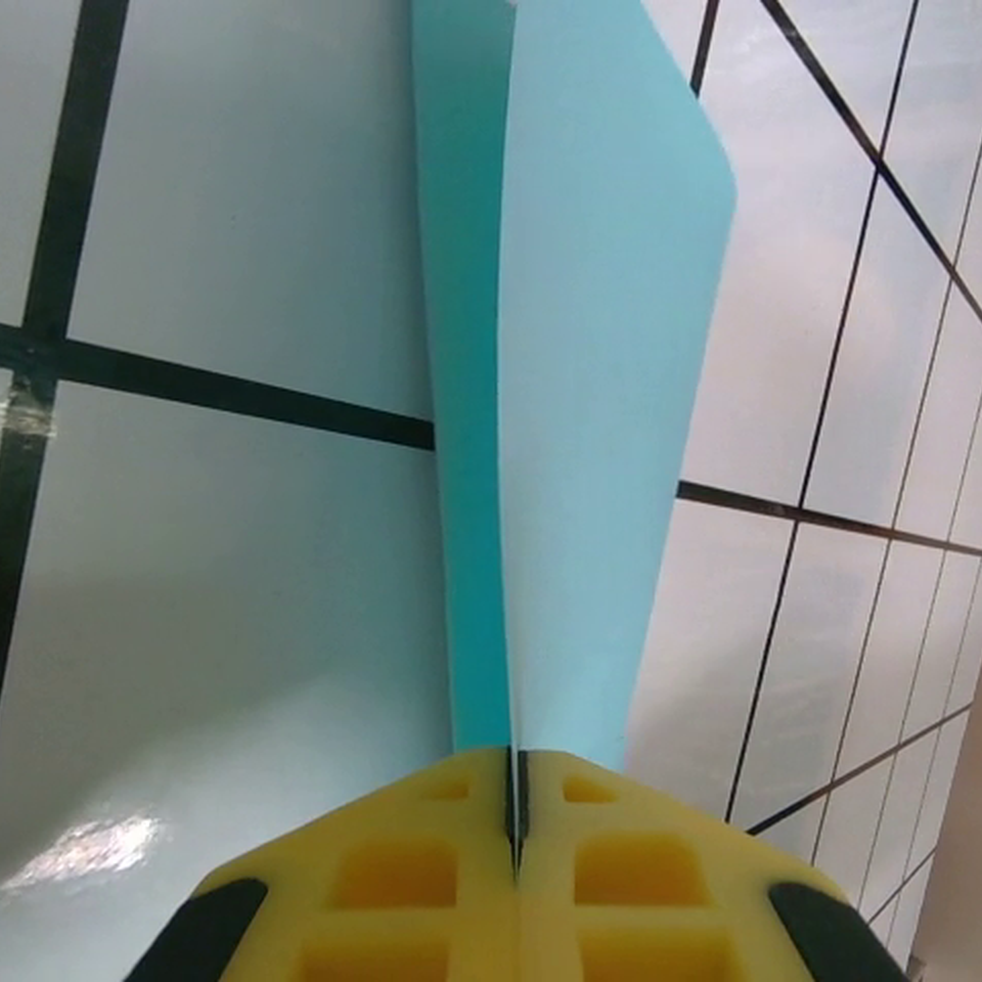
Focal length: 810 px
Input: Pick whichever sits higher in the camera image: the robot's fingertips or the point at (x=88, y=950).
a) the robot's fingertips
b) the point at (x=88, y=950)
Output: a)
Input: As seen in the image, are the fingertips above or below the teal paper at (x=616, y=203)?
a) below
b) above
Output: a)
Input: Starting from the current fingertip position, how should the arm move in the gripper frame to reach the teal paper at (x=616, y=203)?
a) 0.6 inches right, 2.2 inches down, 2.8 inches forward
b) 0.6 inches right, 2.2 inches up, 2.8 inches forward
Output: b)
